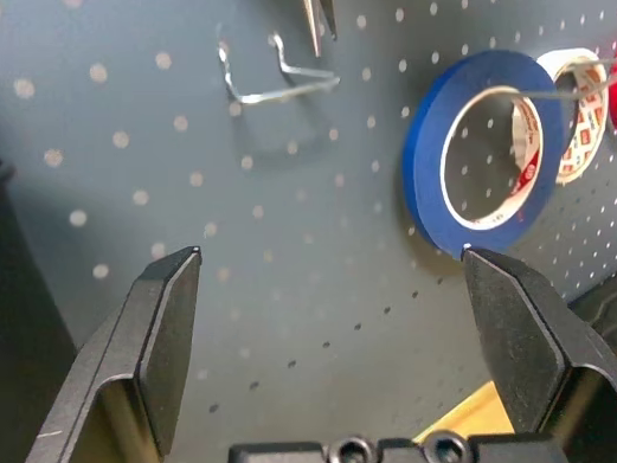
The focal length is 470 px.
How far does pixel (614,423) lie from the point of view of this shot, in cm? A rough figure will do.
8 centimetres

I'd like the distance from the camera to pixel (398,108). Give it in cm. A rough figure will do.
27 centimetres

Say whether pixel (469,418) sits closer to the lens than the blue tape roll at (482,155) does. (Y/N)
N

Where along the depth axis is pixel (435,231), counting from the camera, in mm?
293 millimetres

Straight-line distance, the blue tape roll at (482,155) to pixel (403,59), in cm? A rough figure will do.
10 centimetres

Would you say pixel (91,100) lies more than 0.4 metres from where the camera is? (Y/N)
N

